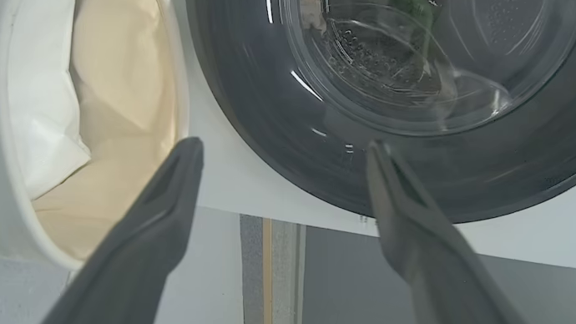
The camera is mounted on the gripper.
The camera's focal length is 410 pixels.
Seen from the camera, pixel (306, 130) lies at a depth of 18.3 in.
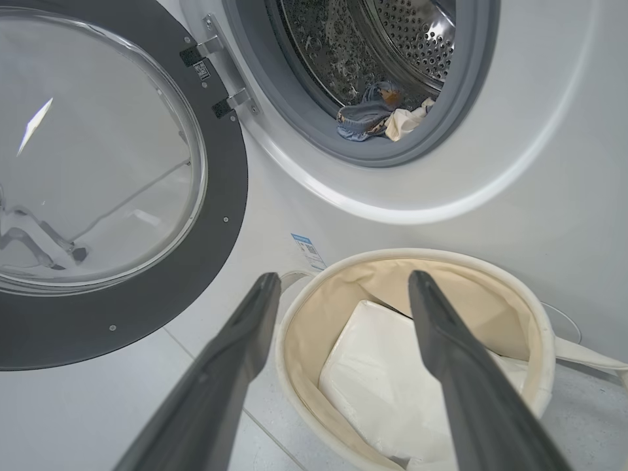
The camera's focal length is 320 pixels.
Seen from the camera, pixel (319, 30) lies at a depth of 19.7 in.
